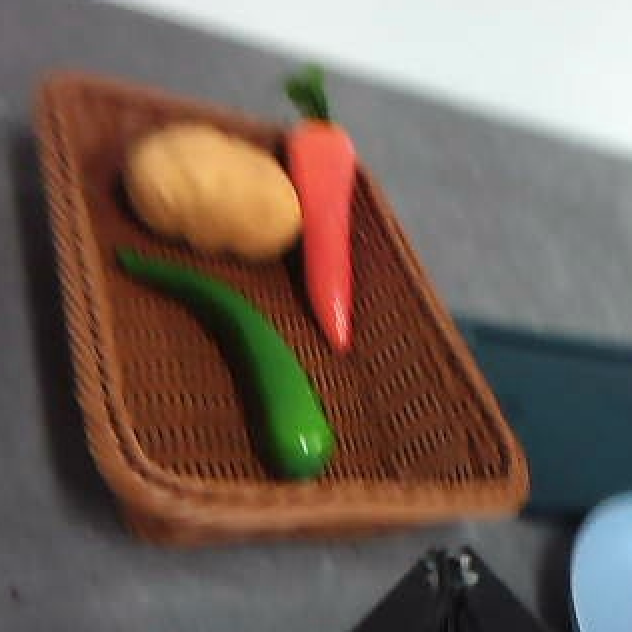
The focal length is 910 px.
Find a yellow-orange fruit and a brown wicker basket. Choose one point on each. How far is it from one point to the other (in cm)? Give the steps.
Yellow-orange fruit: at (213, 191), depth ≈ 46.7 cm
Brown wicker basket: at (107, 423), depth ≈ 32.2 cm
Difference in the image plane ≈ 11.5 cm
Depth difference = 46.7 - 32.2 = 14.5 cm
Total distance = √(difference in the image plane² + depth difference²) = √(11.5² + 14.5²) = 18.5 cm
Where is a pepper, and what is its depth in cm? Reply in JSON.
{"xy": [241, 355], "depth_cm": 43.0}
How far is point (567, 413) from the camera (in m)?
0.581
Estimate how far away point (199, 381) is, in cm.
43.1
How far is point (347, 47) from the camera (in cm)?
80.7
